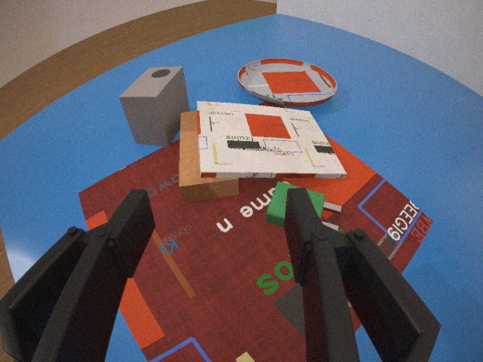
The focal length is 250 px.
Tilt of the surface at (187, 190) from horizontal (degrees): 90
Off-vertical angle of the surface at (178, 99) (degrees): 0
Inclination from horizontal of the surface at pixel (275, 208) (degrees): 1
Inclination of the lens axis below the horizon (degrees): 50
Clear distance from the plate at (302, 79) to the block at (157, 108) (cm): 8
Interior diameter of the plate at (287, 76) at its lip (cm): 16
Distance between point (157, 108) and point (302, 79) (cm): 26
